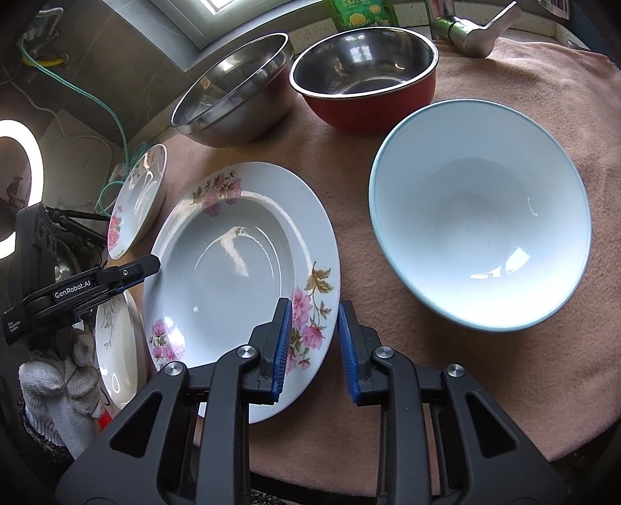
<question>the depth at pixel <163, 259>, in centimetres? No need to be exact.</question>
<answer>20 cm</answer>
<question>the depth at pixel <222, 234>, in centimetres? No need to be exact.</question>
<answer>19 cm</answer>
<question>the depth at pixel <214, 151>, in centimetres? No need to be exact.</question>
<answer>25 cm</answer>
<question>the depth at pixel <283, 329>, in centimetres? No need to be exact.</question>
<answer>10 cm</answer>
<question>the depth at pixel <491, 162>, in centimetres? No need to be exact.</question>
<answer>10 cm</answer>
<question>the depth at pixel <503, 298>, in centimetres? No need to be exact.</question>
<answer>8 cm</answer>
